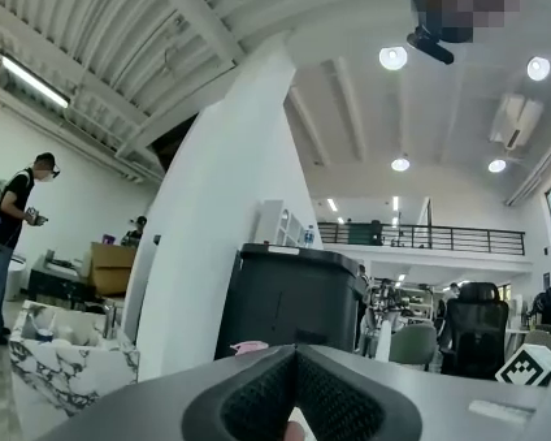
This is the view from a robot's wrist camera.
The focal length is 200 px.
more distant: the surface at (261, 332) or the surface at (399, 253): the surface at (399, 253)
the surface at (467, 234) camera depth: 4.60 m
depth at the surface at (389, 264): 5.70 m
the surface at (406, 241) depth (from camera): 5.80 m
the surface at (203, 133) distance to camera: 1.68 m
